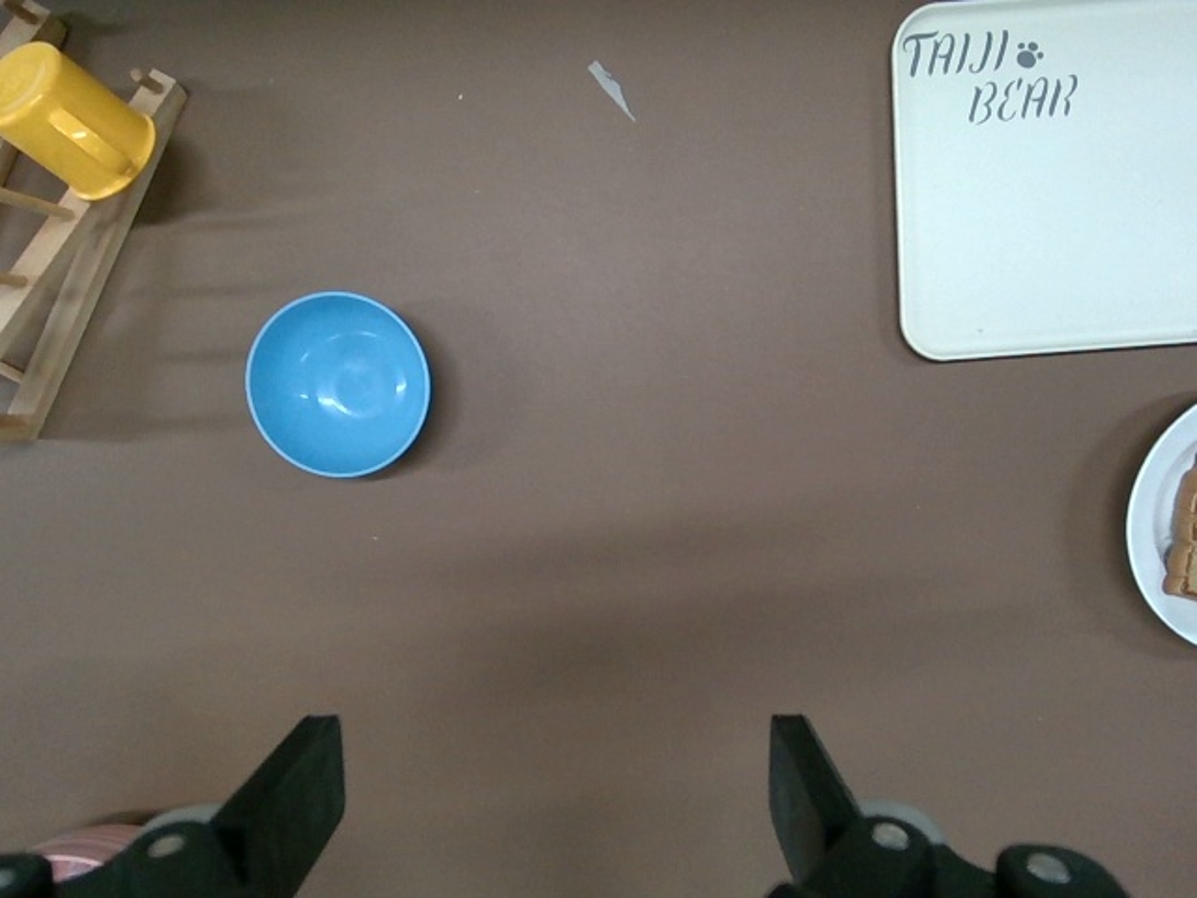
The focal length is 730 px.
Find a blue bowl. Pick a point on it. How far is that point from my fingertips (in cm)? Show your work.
Where the fingertips would meet: pixel (559, 731), depth: about 16.4 cm
Blue bowl: pixel (339, 384), depth: about 56.2 cm
Ahead = object depth - fingertip depth = 56.2 - 16.4 = 39.8 cm
Right of the fingertips: about -19.6 cm
Down from the fingertips: about -11.9 cm
Total distance = sqrt(ahead^2 + right^2 + down^2) = sqrt(39.8^2 + (-19.6)^2 + (-11.9)^2) = 45.9 cm
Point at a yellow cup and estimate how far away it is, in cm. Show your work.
Location: (64, 120)
Opposite edges: (36, 160), (95, 81)
Apparent span = sqrt((95 - 36)^2 + (160 - 81)^2) = 99 px
Actual span: about 6.4 cm
Depth = focal length * actual span / apparent span = 730 * 6.4 / 99 = 47.2 cm
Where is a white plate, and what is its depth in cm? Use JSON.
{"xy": [1141, 515], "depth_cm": 55.6}
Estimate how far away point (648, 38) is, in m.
0.547
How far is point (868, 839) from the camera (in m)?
0.103
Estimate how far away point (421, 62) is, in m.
0.549
